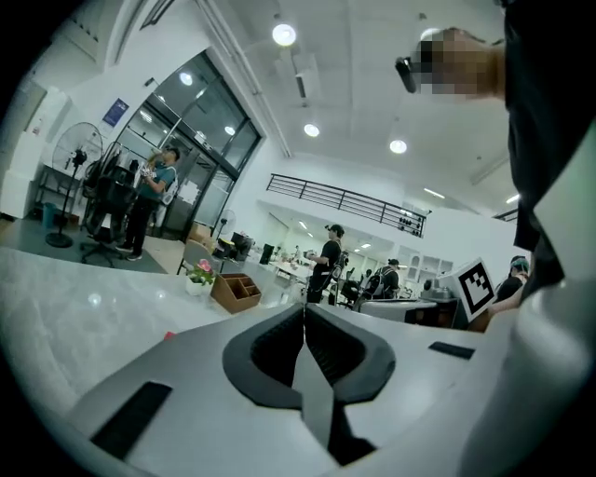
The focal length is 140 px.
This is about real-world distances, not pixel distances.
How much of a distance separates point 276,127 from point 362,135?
3.11 meters

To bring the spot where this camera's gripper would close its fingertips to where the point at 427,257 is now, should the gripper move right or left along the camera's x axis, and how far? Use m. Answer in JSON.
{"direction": "right", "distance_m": 2.858}

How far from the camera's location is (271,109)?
12.138ft

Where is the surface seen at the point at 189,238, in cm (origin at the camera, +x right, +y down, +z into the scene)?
(-303.7, 7.7, 319.7)

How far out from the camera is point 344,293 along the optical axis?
137.72 inches

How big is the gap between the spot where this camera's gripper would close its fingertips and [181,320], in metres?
0.51

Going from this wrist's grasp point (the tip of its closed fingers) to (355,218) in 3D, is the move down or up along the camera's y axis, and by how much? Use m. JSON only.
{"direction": "up", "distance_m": 0.658}

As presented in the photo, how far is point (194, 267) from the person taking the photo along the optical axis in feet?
1.66

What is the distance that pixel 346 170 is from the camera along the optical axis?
5.17 m

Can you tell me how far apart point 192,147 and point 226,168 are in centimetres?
128.1

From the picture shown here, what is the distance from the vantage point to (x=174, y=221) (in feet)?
9.51

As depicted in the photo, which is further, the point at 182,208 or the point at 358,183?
the point at 358,183

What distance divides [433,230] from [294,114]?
616.9cm

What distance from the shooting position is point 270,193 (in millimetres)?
5545

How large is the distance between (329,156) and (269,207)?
3.38 metres

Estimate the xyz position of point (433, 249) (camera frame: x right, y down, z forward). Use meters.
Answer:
(3.641, 0.365, 3.060)

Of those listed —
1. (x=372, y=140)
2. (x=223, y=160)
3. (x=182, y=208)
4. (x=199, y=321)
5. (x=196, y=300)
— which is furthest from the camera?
(x=372, y=140)

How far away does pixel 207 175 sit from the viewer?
3.40 m

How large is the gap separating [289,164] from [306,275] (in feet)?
17.10

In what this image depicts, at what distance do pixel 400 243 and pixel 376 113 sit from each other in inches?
168.85

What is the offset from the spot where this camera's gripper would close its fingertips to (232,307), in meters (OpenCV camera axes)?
(-0.299, 0.247, 0.404)

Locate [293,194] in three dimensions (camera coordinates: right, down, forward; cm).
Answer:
(-33.0, -163.4, 533.8)

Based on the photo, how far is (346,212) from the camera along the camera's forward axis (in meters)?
4.73

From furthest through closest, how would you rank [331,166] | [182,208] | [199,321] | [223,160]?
[331,166]
[223,160]
[182,208]
[199,321]

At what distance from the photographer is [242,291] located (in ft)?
2.04

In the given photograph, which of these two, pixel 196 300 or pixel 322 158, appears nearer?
pixel 196 300
